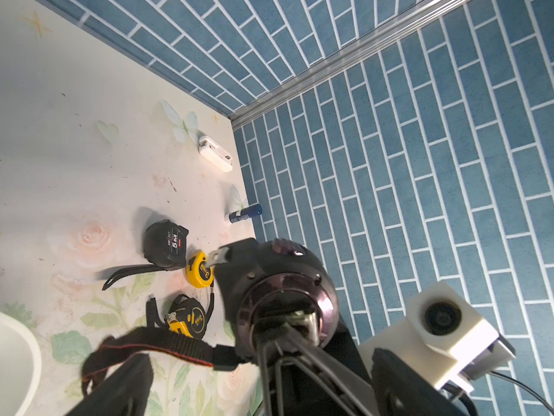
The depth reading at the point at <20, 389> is 16.7 centimetres.
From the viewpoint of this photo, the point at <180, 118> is 51.0 centimetres away.
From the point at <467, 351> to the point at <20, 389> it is 32.1 centimetres.
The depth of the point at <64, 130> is 29.2 centimetres.
